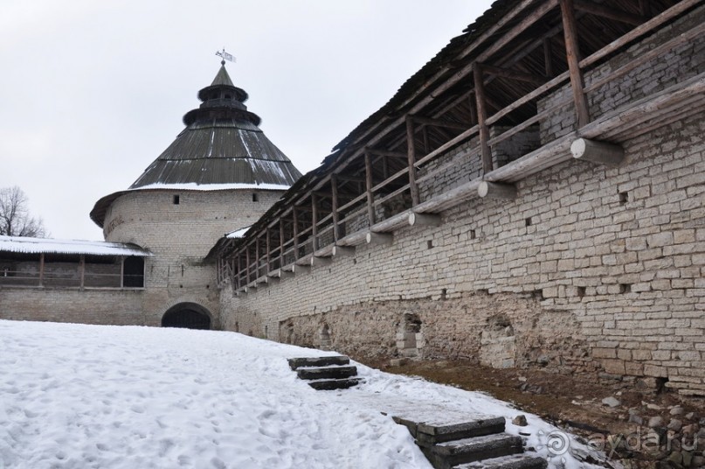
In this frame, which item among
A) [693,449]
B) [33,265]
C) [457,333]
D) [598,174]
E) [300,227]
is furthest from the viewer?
[33,265]

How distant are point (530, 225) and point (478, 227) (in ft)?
3.55

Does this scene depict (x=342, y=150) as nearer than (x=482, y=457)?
No

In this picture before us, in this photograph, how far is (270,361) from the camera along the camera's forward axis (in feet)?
26.2

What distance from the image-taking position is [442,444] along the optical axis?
4520 mm

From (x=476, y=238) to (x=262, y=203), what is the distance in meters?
21.9

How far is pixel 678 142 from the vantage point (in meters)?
5.32

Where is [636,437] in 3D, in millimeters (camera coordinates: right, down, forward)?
(2745, 1964, 4914)

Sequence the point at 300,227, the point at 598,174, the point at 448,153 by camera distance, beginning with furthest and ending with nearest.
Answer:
the point at 300,227
the point at 448,153
the point at 598,174

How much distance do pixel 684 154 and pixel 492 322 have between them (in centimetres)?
344

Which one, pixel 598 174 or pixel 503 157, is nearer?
pixel 598 174

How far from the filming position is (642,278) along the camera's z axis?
553 cm

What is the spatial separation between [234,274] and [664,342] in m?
20.2

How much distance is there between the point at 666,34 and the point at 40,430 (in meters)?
7.58

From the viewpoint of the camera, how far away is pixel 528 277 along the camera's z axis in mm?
7016

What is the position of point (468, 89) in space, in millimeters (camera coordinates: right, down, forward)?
(1966, -2447, 8602)

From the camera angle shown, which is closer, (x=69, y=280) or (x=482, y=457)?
(x=482, y=457)

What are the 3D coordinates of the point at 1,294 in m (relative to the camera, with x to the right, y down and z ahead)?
(-16.31, 2.78, 23.61)

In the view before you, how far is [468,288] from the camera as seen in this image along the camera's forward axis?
8062 mm

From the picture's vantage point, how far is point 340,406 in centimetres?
580

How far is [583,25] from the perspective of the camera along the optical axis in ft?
23.1

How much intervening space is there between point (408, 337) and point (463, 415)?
441 centimetres

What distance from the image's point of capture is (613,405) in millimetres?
5461
